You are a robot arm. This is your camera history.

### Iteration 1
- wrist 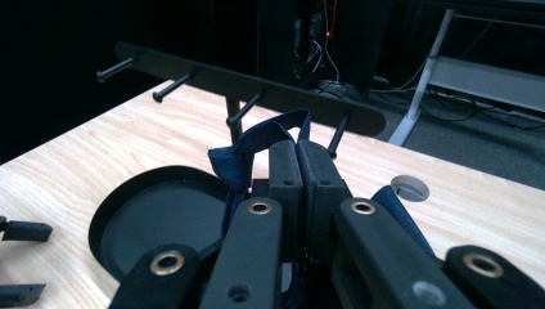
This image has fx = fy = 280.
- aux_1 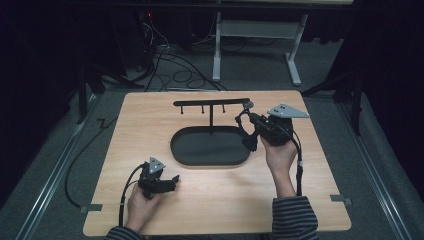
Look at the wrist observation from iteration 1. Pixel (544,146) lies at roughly 141.3 centimeters from the camera.

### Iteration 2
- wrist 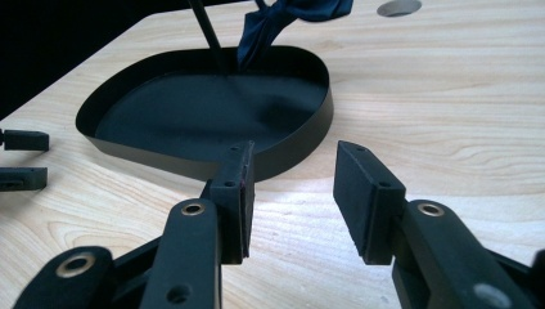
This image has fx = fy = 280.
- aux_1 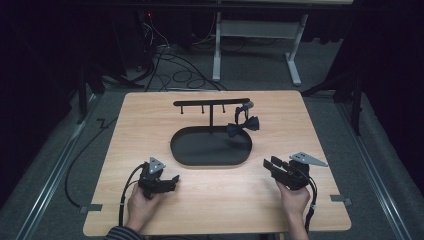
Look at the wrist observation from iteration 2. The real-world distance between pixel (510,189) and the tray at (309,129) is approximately 12.3 centimeters.
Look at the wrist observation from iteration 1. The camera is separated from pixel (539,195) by 36.4 centimeters.
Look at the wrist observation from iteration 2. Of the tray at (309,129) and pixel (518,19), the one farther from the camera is pixel (518,19).
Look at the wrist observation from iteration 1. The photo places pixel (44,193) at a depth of 38.4 centimeters.
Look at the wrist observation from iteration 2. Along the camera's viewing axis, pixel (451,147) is 18.5 centimeters out.
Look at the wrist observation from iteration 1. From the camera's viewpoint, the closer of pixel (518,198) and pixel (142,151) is pixel (518,198).
